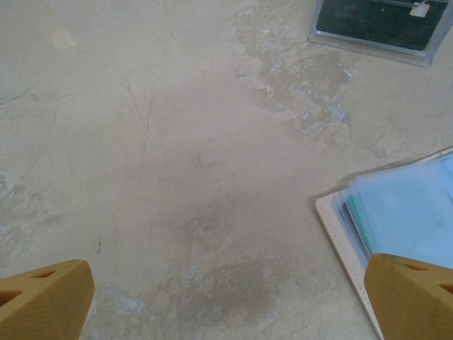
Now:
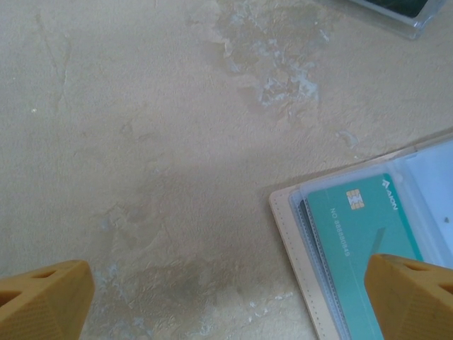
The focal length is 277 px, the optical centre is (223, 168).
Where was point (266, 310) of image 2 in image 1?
[322, 298]
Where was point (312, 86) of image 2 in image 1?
[342, 113]
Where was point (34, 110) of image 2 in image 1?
[129, 152]
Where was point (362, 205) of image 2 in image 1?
[396, 204]
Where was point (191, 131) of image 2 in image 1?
[247, 157]
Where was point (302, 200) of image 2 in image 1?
[344, 203]
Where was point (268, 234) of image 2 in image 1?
[317, 235]
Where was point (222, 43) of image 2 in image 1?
[265, 88]
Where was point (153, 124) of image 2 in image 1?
[217, 154]
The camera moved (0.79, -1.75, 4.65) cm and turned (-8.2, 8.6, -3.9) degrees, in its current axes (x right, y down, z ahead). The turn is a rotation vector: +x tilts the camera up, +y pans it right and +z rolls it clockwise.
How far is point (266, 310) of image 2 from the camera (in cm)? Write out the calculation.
Same point in image 1: (322, 298)
Lens distortion: small
Without the rotation = (322, 298) rotated by (8.2, -8.6, 3.9) degrees = (266, 253)
Shift in y = 253 - 310 = -57 px
Pixels from centre = 253 - 168 = 85 px
Depth = (focal length * move down - pixels from centre * move ahead) / shift = (277 * (-1.75) - 85 * 4.65) / (-57) = (-484.75 - 395.25) / (-57) = -880 / (-57) = 15.4 cm
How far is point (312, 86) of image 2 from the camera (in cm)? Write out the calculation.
Same point in image 1: (342, 113)
Lens distortion: small
Without the rotation = (342, 113) rotated by (8.2, -8.6, 3.9) degrees = (303, 81)
Shift in x = 303 - 312 = -9 px, too small to triangulate
Depth by eye ≈ 18.8 cm
